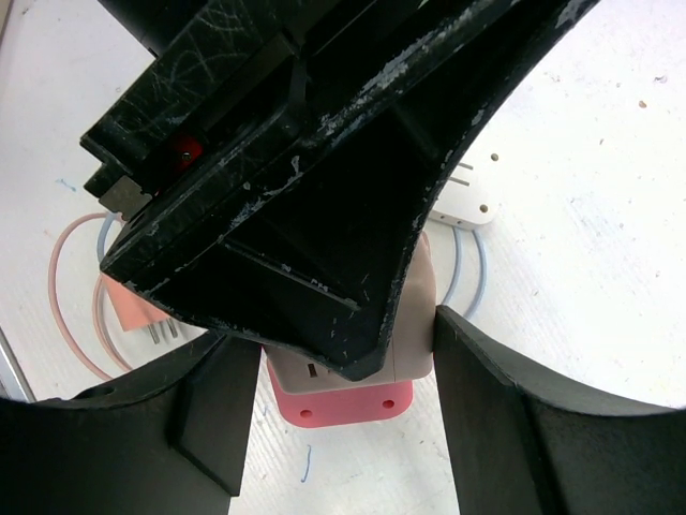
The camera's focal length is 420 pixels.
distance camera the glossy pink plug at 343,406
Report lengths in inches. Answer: The depth is 6.8 inches.
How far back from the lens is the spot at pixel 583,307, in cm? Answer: 30.1 centimeters from the camera.
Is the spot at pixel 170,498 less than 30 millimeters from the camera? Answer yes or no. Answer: no
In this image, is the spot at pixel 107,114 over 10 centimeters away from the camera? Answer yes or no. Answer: no
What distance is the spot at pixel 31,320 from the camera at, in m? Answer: Its depth is about 0.286 meters.
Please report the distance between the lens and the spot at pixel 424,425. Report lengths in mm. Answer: Depth: 286 millimeters.
